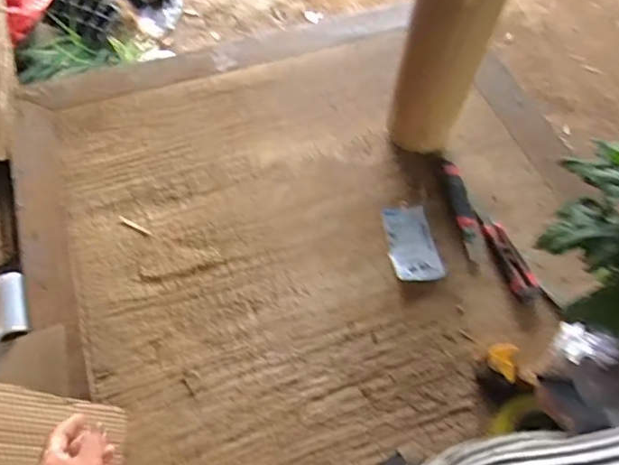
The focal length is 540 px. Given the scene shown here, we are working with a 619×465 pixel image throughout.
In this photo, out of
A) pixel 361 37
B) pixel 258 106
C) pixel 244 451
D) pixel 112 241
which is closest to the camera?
pixel 244 451

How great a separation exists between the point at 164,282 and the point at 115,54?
1.165 meters

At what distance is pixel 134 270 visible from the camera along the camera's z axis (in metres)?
0.863

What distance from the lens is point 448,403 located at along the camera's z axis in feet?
2.622

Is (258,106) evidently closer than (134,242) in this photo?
No

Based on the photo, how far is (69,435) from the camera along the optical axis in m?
0.559

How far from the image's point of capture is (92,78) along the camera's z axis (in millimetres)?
1025

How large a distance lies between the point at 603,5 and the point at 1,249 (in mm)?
2157

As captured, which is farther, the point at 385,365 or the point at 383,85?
the point at 383,85

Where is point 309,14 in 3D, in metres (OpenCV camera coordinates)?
(-0.003, -0.808, 1.970)

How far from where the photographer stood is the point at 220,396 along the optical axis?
2.567ft

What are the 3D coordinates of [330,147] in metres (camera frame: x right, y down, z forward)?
(0.037, -0.157, 0.997)

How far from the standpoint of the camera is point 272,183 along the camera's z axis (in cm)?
95.3

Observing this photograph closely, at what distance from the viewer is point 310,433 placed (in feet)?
2.517

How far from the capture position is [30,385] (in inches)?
29.60

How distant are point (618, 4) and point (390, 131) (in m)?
1.618

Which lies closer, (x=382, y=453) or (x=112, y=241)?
(x=382, y=453)

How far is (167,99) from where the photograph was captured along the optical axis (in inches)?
40.52

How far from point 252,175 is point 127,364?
1.242ft

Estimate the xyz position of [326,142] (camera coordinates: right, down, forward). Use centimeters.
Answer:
(2.9, -16.7, 99.9)

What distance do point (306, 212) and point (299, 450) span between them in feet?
1.221

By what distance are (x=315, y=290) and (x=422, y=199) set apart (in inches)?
9.82

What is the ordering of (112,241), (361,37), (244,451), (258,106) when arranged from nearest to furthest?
(244,451)
(112,241)
(258,106)
(361,37)
